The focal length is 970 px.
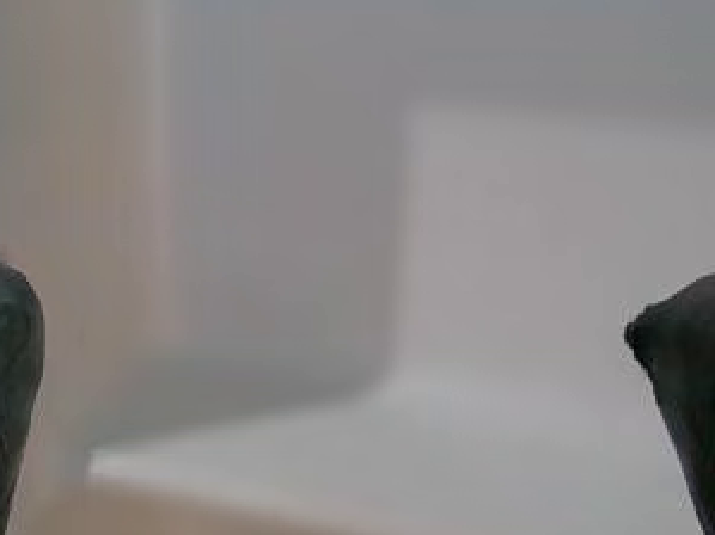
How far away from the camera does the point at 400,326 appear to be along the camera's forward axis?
0.284 meters

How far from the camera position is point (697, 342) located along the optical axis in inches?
3.66

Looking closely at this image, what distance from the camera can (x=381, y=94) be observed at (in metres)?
0.267

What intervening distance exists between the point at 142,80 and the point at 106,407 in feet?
0.300

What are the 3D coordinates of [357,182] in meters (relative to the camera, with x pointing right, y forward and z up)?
(-0.001, 0.277, 0.024)

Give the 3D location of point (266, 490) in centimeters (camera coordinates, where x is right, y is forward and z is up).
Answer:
(-2.4, 24.5, -5.8)

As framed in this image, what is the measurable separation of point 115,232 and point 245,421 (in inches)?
2.50

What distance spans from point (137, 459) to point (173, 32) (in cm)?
12.0

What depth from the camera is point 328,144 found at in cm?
27.5

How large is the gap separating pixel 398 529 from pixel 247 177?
110 millimetres

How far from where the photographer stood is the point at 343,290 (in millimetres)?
285

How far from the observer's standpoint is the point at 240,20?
10.46 inches

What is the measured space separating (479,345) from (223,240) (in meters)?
0.081

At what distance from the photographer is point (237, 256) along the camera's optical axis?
286mm

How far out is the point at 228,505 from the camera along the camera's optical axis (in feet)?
0.797

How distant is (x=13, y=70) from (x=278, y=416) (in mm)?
116

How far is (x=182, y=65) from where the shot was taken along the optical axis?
271mm

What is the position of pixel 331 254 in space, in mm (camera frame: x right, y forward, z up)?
(-8, 284, 4)
